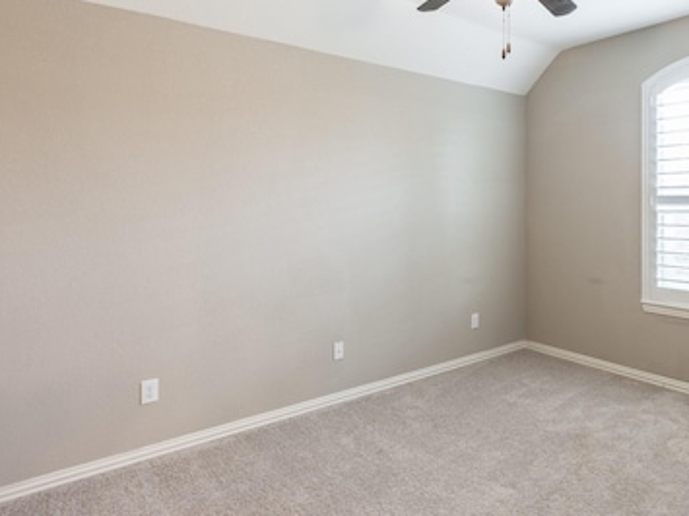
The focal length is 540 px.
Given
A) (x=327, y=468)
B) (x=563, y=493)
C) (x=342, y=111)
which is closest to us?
(x=563, y=493)

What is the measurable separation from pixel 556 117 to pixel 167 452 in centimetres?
361

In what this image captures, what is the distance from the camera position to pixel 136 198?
3.07 meters

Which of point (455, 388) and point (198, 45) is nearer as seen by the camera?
point (198, 45)

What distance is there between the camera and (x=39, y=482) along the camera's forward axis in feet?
9.68

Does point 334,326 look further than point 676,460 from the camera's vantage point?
Yes

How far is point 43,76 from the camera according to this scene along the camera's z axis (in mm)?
2819

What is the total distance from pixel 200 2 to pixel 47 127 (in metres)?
0.98

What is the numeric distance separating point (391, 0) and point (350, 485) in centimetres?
275

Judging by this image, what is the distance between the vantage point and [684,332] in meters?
3.42

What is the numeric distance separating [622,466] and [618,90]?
266 cm

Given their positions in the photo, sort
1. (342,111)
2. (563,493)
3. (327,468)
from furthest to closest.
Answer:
(342,111) > (327,468) > (563,493)

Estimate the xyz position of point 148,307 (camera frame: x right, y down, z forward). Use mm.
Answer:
(-995, 246, 3157)

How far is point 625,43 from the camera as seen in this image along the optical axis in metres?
3.59

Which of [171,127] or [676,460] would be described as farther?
[171,127]

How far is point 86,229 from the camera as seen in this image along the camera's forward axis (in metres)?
2.97

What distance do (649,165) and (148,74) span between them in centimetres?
326

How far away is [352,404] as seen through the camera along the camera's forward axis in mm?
3736

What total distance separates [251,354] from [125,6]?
201cm

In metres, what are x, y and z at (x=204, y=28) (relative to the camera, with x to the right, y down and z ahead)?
(-0.75, -1.30, 3.15)

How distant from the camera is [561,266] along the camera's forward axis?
430cm

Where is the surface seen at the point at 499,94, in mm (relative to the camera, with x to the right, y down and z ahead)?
(1333, -1410, 4351)

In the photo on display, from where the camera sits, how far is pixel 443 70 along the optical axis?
3960mm
